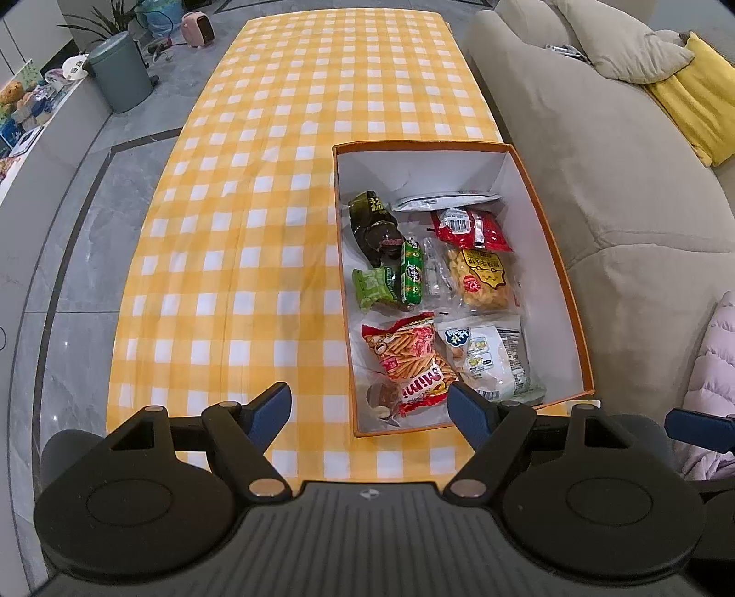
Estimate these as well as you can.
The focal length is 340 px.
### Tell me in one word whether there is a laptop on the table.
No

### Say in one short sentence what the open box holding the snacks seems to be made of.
It seems to be made of cardboard.

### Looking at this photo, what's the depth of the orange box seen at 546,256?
About 31.2 cm

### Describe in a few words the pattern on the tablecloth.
Yellow and white checks

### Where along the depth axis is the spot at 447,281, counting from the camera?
About 35.9 cm

